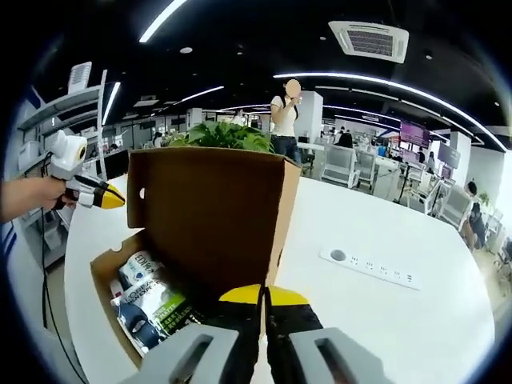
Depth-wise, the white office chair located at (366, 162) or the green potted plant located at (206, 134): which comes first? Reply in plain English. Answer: The green potted plant.
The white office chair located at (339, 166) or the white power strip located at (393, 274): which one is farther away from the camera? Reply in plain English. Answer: The white office chair.
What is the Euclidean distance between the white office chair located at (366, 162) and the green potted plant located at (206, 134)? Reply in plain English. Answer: The distance is about 107.6 inches.
